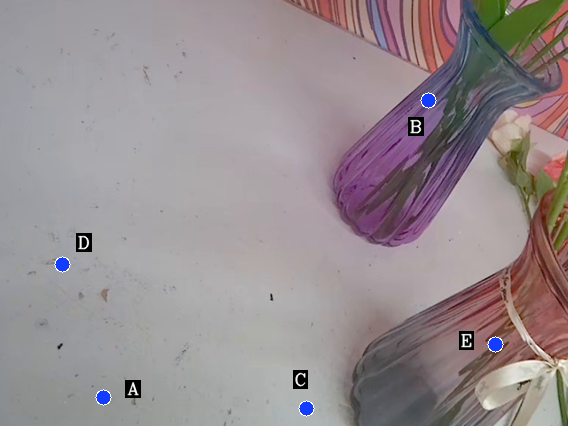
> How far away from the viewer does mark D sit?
37.0 cm
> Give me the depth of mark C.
37.0 cm
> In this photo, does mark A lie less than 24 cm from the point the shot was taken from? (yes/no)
no
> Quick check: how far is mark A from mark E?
22.8 cm
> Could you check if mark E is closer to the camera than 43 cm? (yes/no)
yes
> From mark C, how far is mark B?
24.0 cm
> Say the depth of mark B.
39.6 cm
